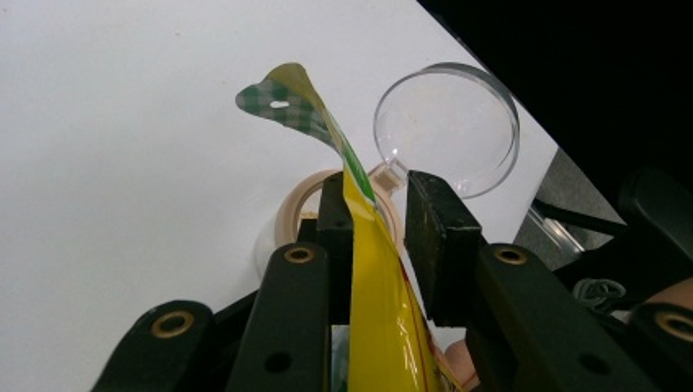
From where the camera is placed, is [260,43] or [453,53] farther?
[453,53]

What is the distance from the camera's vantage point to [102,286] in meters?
0.232

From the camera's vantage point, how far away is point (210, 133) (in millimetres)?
295

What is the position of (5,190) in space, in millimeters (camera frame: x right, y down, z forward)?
(-221, -4, 228)

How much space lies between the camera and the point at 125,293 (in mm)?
236

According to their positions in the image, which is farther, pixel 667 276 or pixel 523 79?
pixel 523 79

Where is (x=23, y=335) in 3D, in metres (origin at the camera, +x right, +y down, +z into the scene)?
(-0.192, 0.083, 0.209)

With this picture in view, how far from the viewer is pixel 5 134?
23.8cm

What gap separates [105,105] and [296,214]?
187 mm

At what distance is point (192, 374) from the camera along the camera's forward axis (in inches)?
2.09

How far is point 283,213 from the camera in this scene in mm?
203

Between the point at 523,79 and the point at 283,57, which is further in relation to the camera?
the point at 523,79

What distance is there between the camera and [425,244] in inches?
3.54

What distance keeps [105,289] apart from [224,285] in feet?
0.247

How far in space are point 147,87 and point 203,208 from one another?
0.365 ft

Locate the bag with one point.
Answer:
(371, 286)

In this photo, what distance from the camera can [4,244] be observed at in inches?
8.64

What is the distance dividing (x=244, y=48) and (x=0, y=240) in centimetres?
23.5
